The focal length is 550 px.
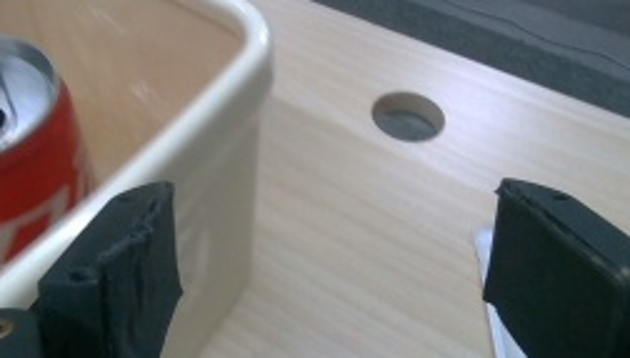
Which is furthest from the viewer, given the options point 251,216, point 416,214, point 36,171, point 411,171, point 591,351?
point 411,171

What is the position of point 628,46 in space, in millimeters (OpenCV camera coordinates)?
(863, -366, 1540)

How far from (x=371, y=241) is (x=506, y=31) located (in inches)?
55.45

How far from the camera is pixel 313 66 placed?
15.91 inches

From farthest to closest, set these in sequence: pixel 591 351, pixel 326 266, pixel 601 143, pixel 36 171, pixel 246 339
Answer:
pixel 601 143 → pixel 326 266 → pixel 246 339 → pixel 36 171 → pixel 591 351

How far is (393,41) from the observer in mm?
431

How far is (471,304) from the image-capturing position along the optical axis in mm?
288

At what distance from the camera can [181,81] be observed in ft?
0.758

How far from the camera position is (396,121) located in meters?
0.387

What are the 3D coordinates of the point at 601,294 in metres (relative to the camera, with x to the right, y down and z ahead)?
(0.037, 0.015, 0.072)

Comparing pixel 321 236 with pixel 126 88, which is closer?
pixel 126 88

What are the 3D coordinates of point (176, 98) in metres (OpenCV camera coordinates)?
(-0.062, -0.036, 0.240)

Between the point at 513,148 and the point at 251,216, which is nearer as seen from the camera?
the point at 251,216

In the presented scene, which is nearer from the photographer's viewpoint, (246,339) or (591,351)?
(591,351)

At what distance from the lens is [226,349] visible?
0.262 m

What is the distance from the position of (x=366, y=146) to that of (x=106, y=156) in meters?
0.161

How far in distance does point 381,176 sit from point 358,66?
10.7 centimetres

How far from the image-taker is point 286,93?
38.2cm

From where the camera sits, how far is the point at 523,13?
1606 millimetres

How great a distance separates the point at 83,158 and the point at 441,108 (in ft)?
0.888

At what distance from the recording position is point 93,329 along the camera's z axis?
6.6 cm

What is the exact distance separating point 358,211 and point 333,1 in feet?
4.459

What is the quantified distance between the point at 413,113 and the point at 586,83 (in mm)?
1221
